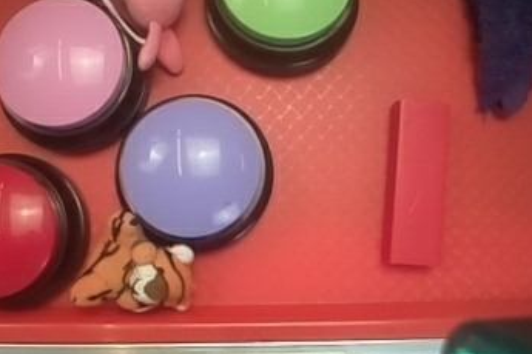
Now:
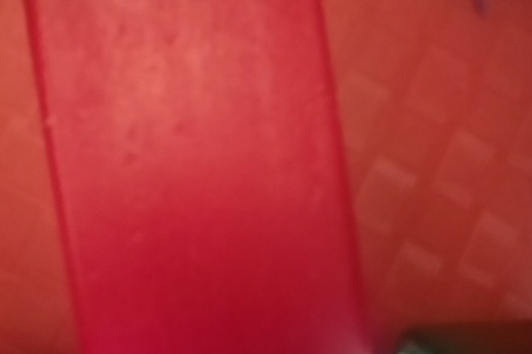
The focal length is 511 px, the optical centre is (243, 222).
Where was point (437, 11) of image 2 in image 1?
[473, 120]
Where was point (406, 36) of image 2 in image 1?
[464, 124]
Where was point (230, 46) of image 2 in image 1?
[432, 116]
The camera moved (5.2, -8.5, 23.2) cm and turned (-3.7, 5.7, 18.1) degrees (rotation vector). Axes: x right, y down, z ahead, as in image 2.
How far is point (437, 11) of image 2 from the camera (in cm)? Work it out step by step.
Same point in image 1: (473, 120)
Lens distortion: too large to triangulate
Estimated depth ≈ 6.6 cm
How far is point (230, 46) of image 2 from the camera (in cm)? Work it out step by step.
Same point in image 1: (432, 116)
Lens distortion: small
Without the rotation = (432, 116) rotated by (3.7, -5.7, -18.1) degrees = (333, 40)
Shift in x = 333 - 230 = 103 px
Pixels from centre = 333 - 243 = 90 px
Depth = (focal length * move right - pixels from centre * move ahead) / shift = (511 * 5.2 - 90 * 23.2) / 103 = (2657.2 - 2088) / 103 = 569.2 / 103 = 5.5 cm
